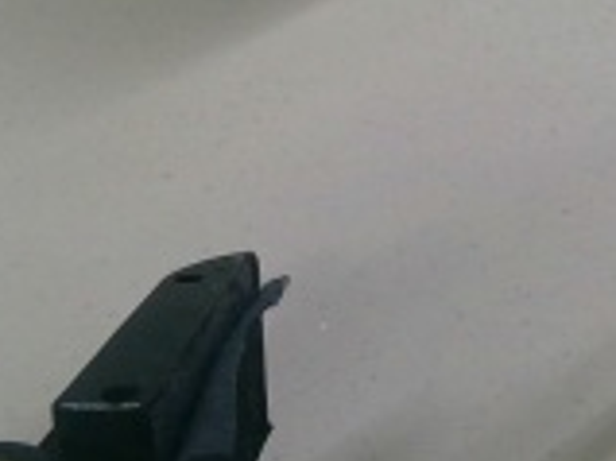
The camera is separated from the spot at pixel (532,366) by 156 mm.
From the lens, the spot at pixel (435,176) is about 181 mm away.
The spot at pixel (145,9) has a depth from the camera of 215 mm.
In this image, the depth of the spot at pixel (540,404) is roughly 150 mm.
